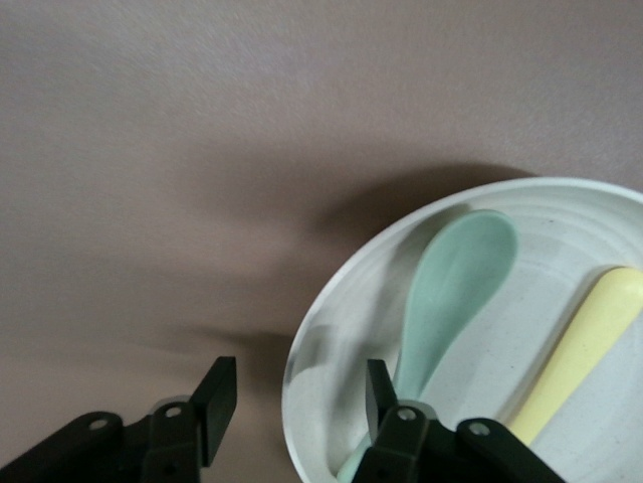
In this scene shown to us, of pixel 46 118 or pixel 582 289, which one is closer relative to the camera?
pixel 46 118

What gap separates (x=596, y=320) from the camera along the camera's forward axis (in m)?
0.177

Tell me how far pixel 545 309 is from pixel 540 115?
88mm

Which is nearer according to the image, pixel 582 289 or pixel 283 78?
pixel 283 78

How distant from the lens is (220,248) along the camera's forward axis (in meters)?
0.169

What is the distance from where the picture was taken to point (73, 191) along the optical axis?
15.9 centimetres

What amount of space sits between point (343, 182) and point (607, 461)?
0.665 ft

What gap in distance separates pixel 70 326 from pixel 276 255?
101 millimetres

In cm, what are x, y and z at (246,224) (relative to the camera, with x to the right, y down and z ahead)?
(-3.3, -0.9, 16.7)

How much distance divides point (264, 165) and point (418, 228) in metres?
0.069

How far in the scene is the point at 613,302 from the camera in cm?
17.4

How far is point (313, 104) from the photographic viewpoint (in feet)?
0.502

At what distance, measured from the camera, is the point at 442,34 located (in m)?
0.148

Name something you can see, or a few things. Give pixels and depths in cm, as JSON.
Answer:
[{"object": "spoon", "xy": [456, 277], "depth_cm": 16.8}, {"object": "plate", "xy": [543, 302], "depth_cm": 18.1}]

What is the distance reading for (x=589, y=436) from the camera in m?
0.202

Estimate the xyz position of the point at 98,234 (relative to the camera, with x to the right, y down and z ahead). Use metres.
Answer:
(-0.096, -0.005, 0.165)

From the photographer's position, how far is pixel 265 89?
0.494ft
